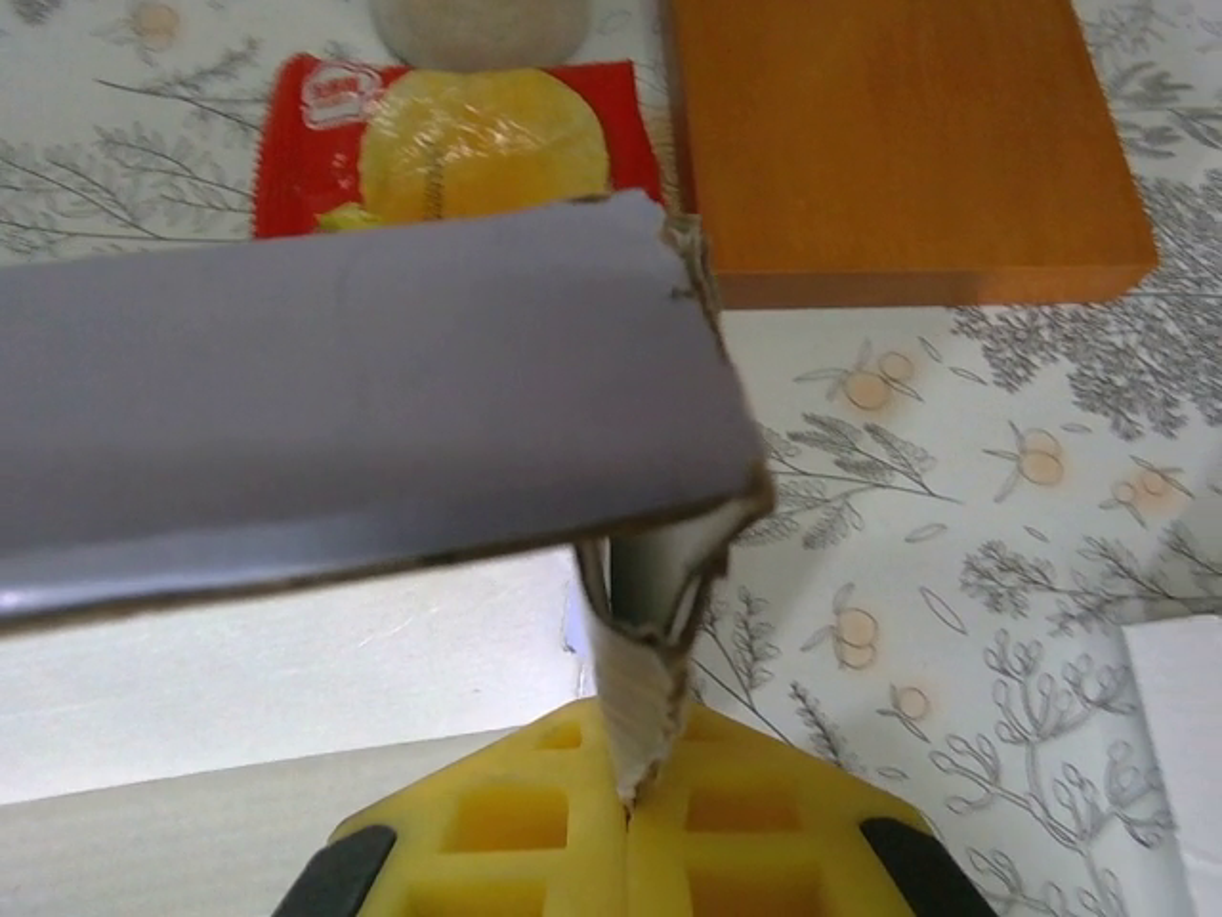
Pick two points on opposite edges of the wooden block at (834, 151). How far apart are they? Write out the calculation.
Real span ≈ 12.1 cm
Endpoints: (678, 154), (1119, 148)
Apparent span = √((1119 - 678)² + (154 - 148)²) = 441 px
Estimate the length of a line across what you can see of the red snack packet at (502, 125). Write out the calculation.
Real span ≈ 9.6 cm
Endpoints: (260, 148), (639, 113)
Apparent span = √((639 - 260)² + (148 - 113)²) = 381 px
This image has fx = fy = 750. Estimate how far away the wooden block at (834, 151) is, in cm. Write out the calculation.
Distance = focal length × real span / apparent span = 750 × 12.1 / 441 = 20.6 cm
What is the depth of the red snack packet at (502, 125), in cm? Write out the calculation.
Distance = focal length × real span / apparent span = 750 × 9.6 / 381 = 18.9 cm
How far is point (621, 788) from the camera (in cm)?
6.9
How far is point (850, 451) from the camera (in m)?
0.18
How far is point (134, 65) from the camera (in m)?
0.20
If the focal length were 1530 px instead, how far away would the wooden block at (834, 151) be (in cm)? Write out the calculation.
Distance = focal length × real span / apparent span = 1530 × 12.1 / 441 = 42.0 cm
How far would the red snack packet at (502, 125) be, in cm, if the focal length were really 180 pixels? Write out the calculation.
Distance = focal length × real span / apparent span = 180 × 9.6 / 381 = 4.5 cm
